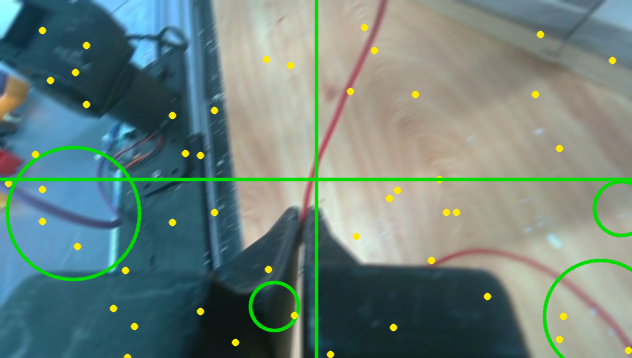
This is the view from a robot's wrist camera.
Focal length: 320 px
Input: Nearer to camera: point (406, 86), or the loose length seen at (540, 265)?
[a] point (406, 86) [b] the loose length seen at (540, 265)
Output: b
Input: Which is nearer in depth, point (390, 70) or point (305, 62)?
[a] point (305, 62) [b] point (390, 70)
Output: b
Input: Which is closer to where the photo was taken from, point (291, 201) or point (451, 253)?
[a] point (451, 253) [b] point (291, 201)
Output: a
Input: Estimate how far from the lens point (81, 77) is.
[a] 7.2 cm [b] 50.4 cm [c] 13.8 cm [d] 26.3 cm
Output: d
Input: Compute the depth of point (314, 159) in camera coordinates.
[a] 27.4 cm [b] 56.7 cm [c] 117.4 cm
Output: a
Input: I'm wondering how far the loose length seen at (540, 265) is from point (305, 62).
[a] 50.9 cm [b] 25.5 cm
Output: b
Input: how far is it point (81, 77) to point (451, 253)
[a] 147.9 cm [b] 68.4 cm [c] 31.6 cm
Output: c
